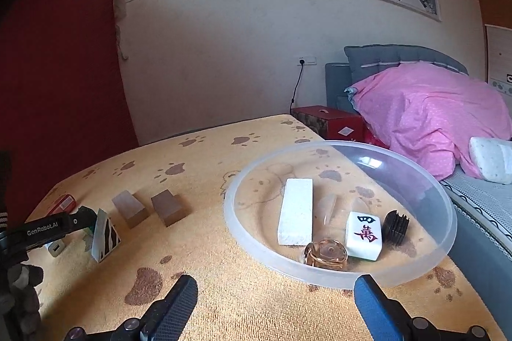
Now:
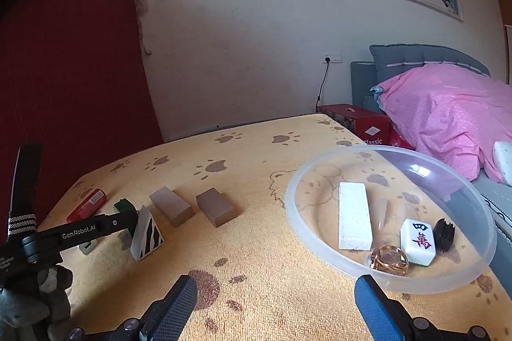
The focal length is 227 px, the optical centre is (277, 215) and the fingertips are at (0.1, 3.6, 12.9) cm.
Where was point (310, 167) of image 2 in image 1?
[257, 165]
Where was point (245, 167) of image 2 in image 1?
[202, 169]
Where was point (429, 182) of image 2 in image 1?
[389, 176]
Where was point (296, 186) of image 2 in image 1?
[239, 184]
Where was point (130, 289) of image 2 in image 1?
[89, 288]
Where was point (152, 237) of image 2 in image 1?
[110, 237]
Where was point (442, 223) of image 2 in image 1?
[393, 215]
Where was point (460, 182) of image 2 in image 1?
[420, 174]
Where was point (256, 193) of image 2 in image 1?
[207, 193]
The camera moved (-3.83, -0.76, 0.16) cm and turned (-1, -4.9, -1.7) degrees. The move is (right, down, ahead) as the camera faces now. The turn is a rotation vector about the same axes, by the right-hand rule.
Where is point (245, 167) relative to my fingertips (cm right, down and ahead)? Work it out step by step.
Same point in image 1: (202, 169)
Lens distortion: too large to triangulate
Depth by eye ~ 34.8 cm
Right of the camera ~ -5.0 cm
Down from the camera ~ -7.5 cm
Offset = (right, down, depth) - fingertips = (-5.0, -7.5, 34.8) - (0.1, 3.6, 12.9) = (-5.1, -11.1, 21.9) cm
Would the fingertips close on that exact spot? no
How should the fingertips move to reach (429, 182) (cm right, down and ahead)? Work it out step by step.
Same point in image 1: (389, 176)
Lens distortion: too large to triangulate
Depth by eye ~ 25.2 cm
Right of the camera ~ 20.5 cm
Down from the camera ~ -4.5 cm
Offset = (right, down, depth) - fingertips = (20.5, -4.5, 25.2) - (0.1, 3.6, 12.9) = (20.4, -8.1, 12.3) cm
Would the fingertips close on that exact spot? no
